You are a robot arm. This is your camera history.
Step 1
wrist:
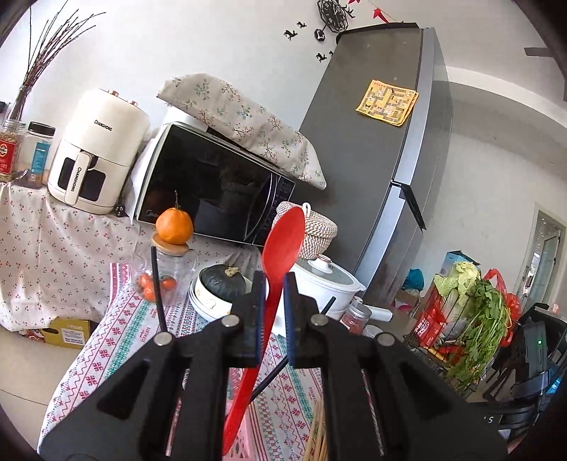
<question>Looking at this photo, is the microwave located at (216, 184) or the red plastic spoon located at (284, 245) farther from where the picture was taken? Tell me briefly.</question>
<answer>Probably the microwave.</answer>
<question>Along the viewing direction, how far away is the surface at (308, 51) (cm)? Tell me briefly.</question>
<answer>The surface at (308, 51) sits about 89.7cm away.</answer>
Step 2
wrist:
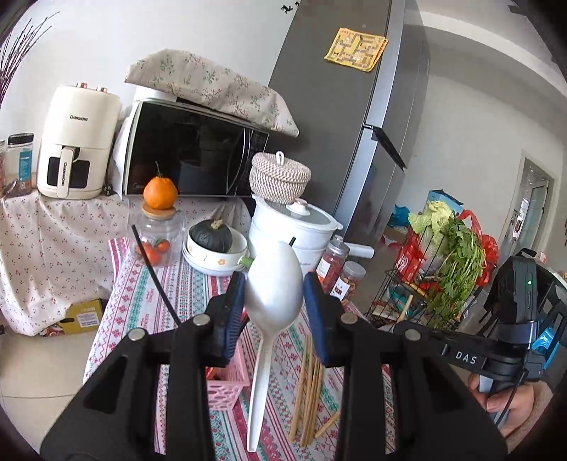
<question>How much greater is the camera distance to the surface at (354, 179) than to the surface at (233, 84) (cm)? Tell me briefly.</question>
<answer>It's 19.6cm farther away.</answer>
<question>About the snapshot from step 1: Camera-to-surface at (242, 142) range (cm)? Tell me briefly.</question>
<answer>The depth is 52.2cm.</answer>
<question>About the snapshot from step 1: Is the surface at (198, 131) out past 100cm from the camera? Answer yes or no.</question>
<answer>No.</answer>
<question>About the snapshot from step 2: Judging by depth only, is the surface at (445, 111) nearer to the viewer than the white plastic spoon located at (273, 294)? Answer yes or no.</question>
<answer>No.</answer>
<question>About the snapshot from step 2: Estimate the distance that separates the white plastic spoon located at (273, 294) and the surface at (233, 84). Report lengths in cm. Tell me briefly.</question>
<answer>Just about 58.1cm.</answer>
